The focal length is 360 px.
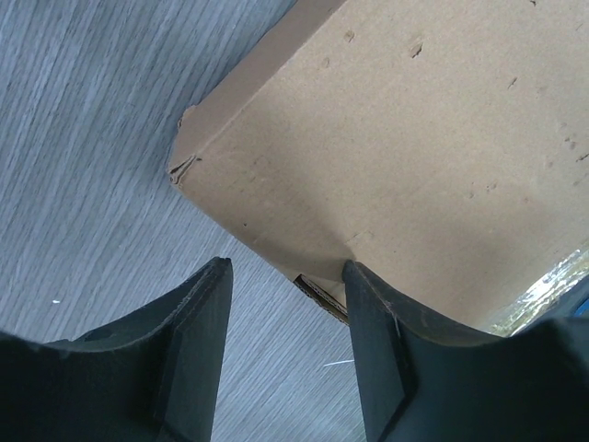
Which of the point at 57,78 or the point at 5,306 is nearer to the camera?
the point at 57,78

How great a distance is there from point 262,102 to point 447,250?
99 millimetres

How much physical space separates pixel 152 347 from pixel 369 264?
0.331 ft

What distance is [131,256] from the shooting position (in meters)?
0.190

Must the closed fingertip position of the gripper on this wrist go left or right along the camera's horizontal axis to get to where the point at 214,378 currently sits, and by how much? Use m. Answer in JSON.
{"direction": "left", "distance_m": 0.023}

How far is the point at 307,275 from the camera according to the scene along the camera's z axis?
0.474ft

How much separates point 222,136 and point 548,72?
117mm

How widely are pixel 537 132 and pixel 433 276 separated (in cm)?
7.0

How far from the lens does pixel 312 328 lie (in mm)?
243

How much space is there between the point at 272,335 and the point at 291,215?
13.4cm

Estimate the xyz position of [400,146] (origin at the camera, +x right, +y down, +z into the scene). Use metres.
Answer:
(0.037, -0.027, 0.127)

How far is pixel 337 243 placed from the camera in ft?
0.459

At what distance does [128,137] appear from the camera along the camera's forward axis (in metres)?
0.163

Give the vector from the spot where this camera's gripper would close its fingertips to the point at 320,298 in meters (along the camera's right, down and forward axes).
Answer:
(0.014, 0.014, 0.002)

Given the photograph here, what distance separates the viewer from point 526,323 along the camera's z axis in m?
0.185

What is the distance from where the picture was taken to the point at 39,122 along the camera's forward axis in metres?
0.153

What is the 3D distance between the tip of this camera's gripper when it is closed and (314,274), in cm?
1.2

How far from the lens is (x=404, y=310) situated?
9.1 cm

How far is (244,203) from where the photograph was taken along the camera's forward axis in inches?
4.86

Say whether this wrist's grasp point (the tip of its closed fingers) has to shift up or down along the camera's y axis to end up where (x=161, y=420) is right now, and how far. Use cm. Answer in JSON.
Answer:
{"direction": "down", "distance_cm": 2.0}

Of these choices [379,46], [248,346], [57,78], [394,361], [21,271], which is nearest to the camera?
[394,361]

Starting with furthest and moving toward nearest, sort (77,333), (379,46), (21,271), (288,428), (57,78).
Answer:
(288,428), (77,333), (21,271), (57,78), (379,46)

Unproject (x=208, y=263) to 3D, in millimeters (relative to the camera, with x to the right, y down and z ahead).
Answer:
(-33, 15, 136)

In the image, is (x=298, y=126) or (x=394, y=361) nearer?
(x=394, y=361)

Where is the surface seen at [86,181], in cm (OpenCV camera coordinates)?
(-9.8, -1.9, 16.8)

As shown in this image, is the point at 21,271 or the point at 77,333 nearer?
the point at 21,271

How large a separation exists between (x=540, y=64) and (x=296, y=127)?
0.293 ft
